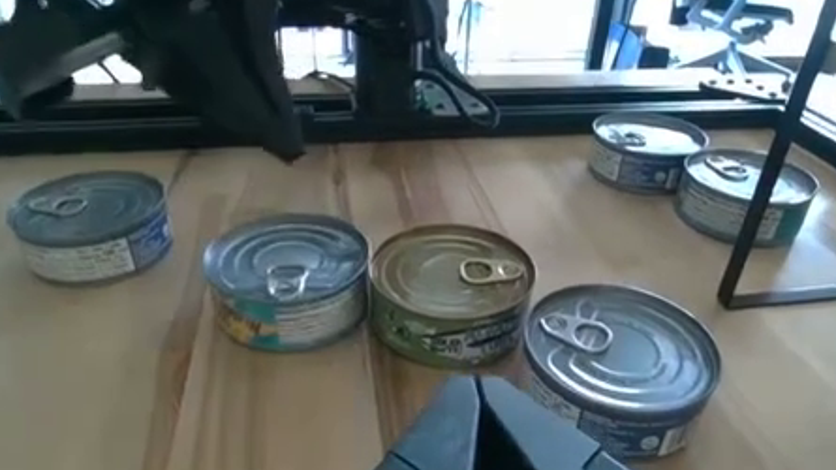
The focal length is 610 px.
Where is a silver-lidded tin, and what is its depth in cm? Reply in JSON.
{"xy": [624, 361], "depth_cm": 26.4}
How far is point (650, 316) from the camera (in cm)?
28.8
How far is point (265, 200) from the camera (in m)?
0.435
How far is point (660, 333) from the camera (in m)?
0.279
